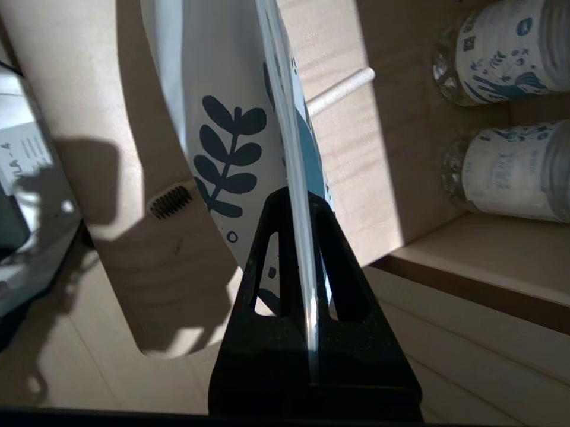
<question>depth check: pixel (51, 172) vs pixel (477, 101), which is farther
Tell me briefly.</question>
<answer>I think pixel (51, 172).</answer>
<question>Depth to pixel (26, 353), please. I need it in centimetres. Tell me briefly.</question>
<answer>About 83.4 cm from the camera.</answer>
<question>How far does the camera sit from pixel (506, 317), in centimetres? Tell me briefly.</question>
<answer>Roughly 22.9 cm.</answer>
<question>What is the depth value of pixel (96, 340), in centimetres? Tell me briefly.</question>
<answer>Roughly 90.4 cm from the viewpoint.</answer>
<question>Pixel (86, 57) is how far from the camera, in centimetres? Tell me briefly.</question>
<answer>It's roughly 19.3 cm from the lens.</answer>
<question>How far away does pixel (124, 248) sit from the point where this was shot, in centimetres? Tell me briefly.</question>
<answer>It's roughly 21.9 cm from the lens.</answer>
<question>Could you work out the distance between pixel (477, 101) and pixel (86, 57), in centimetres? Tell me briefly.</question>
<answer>My estimate is 27.0 cm.</answer>
